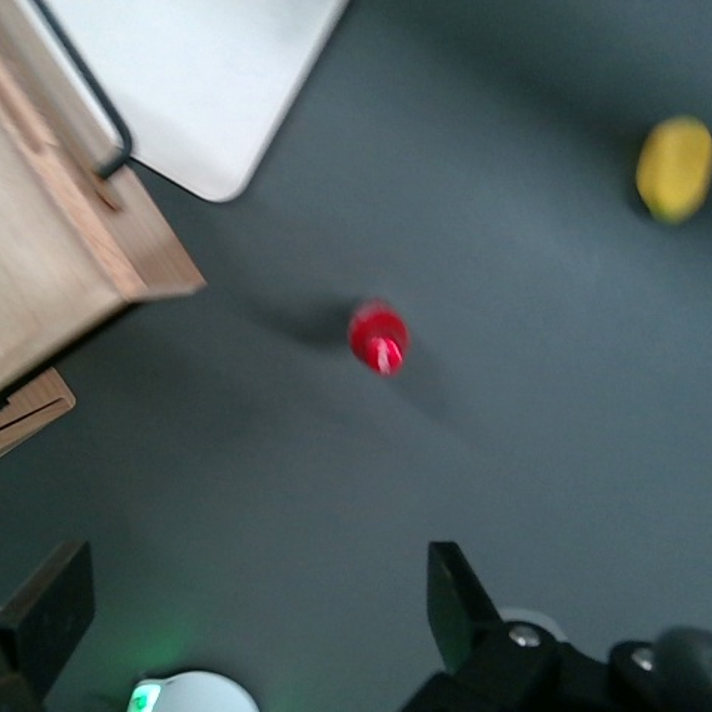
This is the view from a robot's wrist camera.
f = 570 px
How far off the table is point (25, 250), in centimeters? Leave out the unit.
26.9
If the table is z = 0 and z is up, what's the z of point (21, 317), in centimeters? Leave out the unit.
27.1
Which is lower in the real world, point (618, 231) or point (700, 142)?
point (618, 231)
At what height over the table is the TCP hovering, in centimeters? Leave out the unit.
47.3
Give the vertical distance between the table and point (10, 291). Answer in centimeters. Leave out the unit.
27.0
